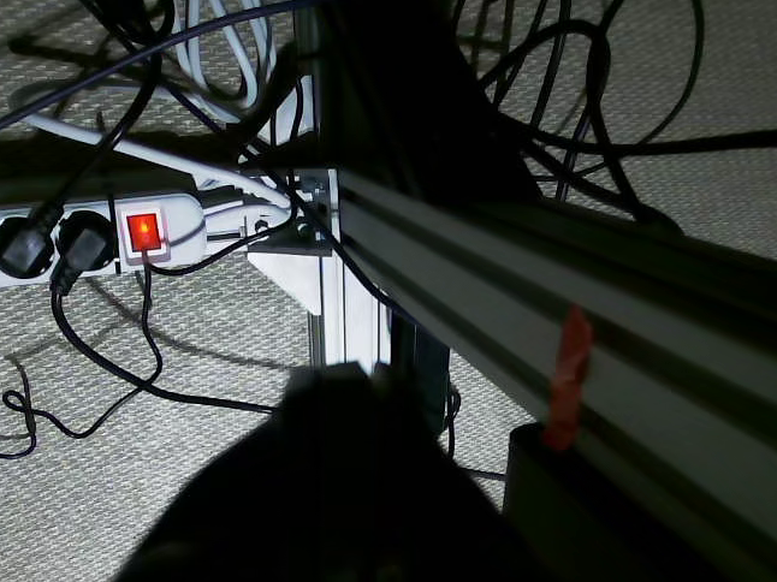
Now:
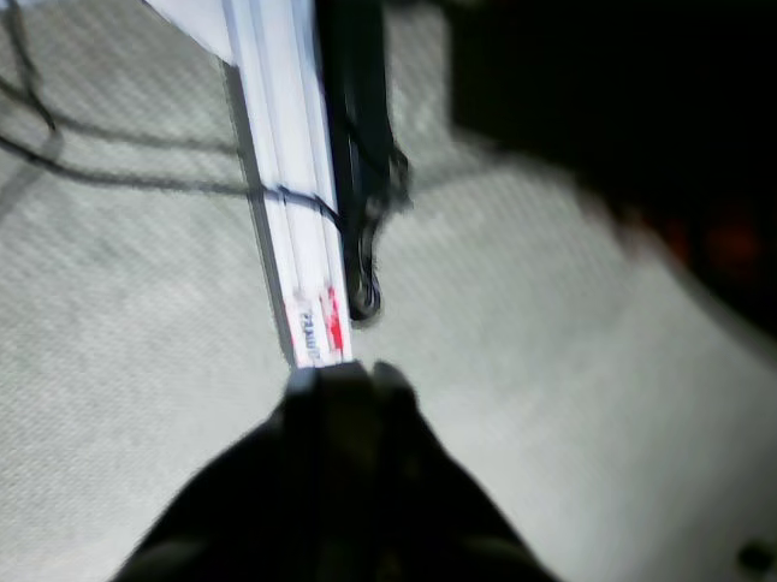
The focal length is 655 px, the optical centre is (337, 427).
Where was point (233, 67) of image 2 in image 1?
[317, 317]
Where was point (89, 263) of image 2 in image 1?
[163, 457]
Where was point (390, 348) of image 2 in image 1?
hidden
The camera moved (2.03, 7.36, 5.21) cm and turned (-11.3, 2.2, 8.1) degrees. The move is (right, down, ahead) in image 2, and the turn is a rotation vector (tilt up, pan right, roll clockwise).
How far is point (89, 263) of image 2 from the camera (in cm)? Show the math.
Match in image 1: (163, 457)
Lens distortion: small
Without the rotation = (163, 457) rotated by (11.3, -2.2, -8.1) degrees = (131, 354)
Disparity in y = 354 - 263 = 91 px
Pixels from centre = 354 - 427 = -73 px
Depth = (focal length · move down - pixels from centre · move ahead) / disparity = (655 · 7.36 - (-73) · 5.21) / 91 = (4820.8 - (-380.33)) / 91 = 5201.13 / 91 = 57.2 cm
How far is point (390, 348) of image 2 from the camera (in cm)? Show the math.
Match in image 1: hidden, so can't triangulate
Depth ≈ 74.3 cm
